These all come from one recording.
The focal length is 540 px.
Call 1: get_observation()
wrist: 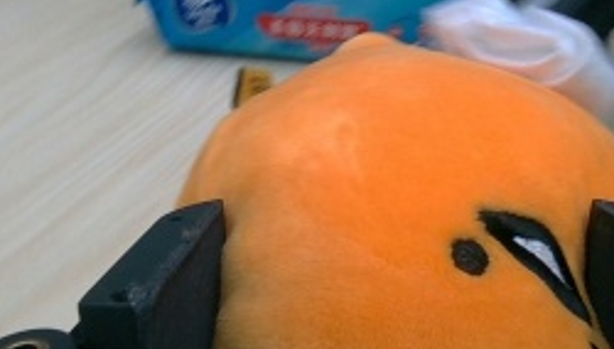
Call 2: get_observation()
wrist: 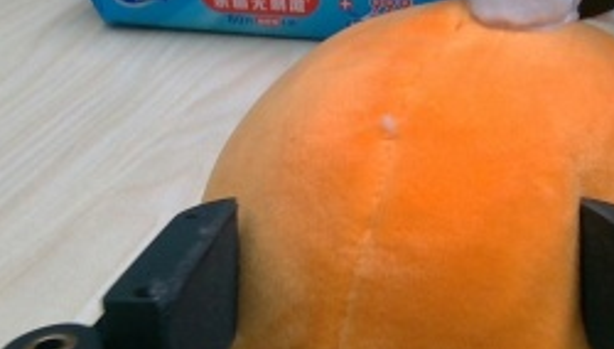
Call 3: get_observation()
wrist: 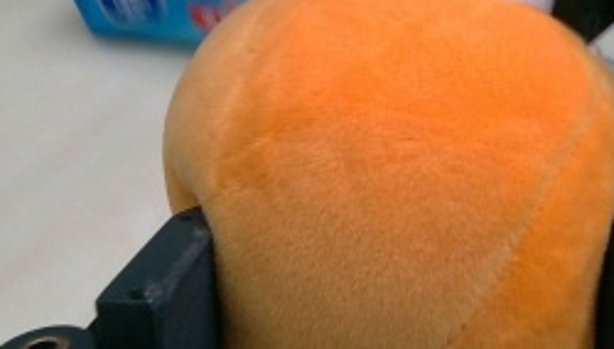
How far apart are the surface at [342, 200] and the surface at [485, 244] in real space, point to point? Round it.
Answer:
0.02 metres.
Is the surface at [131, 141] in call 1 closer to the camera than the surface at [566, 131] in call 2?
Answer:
No.
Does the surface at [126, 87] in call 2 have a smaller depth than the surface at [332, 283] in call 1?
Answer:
No.
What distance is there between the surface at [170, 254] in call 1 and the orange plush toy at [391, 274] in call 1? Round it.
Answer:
0.03 metres.
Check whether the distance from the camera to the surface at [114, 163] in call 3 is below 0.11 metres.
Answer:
No.
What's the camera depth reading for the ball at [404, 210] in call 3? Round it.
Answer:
0.07 metres.
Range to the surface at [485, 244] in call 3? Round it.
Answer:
0.07 metres.
